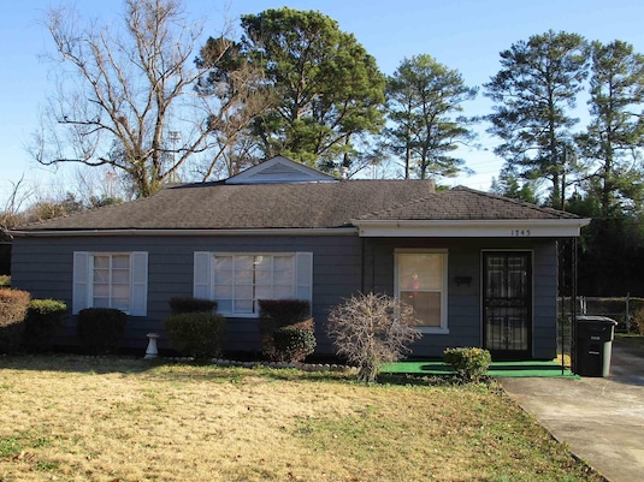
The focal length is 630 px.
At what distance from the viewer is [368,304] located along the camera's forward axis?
10.2 meters

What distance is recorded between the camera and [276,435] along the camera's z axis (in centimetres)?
663

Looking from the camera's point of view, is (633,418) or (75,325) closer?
(633,418)

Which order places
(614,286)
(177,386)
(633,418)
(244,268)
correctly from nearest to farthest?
(633,418) → (177,386) → (244,268) → (614,286)

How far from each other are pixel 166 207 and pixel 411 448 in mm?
10062

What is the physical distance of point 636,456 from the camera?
6087 mm

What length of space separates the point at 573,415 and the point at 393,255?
17.3ft

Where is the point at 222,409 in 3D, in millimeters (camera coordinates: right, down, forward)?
(-1251, 2109, 7841)

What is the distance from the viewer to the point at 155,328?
13141 millimetres

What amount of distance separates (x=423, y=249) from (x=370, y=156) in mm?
22119

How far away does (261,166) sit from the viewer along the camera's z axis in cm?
1674

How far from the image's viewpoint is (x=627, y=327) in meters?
20.4

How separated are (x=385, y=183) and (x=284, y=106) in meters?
16.7

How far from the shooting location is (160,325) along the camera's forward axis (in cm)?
1311

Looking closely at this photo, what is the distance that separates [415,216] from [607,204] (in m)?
20.8

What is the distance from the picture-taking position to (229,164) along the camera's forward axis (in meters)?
31.2

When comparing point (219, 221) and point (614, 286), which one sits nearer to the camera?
point (219, 221)

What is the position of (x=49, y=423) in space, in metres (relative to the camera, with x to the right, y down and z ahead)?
(-3.01, 2.03, 6.89)

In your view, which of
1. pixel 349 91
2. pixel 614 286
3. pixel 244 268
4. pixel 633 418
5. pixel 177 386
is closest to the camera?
pixel 633 418

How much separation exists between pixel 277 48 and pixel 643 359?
22819 millimetres

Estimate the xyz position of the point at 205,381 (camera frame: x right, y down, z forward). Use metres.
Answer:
(-1.84, 2.21, 9.85)

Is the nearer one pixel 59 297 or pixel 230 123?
pixel 59 297

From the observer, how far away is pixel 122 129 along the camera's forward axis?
92.3 ft
